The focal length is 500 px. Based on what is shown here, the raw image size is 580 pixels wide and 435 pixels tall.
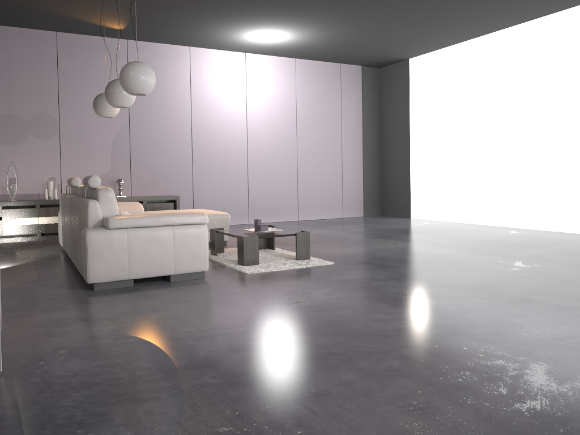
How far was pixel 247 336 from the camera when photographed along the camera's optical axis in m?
2.57

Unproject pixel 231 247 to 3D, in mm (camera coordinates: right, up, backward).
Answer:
(-681, -646, -5883)

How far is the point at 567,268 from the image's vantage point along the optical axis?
14.0 feet

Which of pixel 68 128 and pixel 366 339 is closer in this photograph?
pixel 366 339

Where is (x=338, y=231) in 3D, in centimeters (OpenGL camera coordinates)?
(72, -57, -745)

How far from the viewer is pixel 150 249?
3.85 m

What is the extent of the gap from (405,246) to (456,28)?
3.75 m

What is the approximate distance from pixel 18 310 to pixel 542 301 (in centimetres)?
333

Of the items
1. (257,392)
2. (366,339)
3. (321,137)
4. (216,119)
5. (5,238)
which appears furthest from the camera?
(321,137)

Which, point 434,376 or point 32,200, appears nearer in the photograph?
point 434,376

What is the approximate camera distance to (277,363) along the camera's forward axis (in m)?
2.19

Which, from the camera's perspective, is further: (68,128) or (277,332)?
(68,128)

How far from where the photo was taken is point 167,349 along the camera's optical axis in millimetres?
2403

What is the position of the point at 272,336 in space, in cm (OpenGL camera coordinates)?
(-9, -74, -258)

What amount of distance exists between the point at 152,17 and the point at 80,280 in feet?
13.3

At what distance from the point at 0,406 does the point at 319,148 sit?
8.03 m

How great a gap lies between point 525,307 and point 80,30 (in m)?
6.91

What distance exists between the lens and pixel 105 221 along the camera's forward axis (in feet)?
12.4

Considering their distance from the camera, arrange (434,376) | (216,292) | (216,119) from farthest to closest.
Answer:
1. (216,119)
2. (216,292)
3. (434,376)

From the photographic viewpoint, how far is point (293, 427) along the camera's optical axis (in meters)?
1.63

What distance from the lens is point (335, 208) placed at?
971 centimetres

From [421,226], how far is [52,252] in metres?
5.25

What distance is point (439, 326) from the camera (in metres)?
2.69
